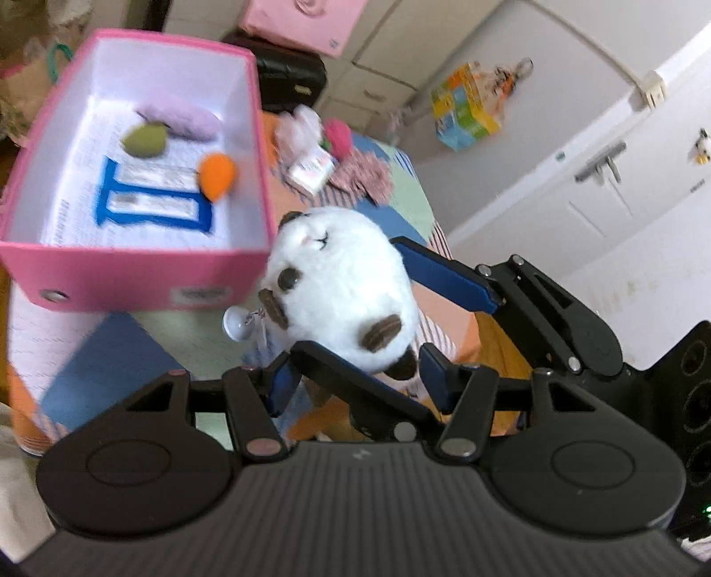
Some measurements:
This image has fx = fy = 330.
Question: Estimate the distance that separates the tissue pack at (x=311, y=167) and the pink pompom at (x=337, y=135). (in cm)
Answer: 6.5 centimetres

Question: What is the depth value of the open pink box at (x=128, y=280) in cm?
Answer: 18.3 centimetres

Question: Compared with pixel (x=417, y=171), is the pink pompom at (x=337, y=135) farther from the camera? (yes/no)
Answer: no

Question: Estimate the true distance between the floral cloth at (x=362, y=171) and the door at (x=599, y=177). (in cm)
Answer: 92.1 centimetres

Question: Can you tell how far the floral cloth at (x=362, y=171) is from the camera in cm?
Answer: 44.5 centimetres

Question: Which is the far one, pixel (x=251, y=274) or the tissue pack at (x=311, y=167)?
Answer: the tissue pack at (x=311, y=167)

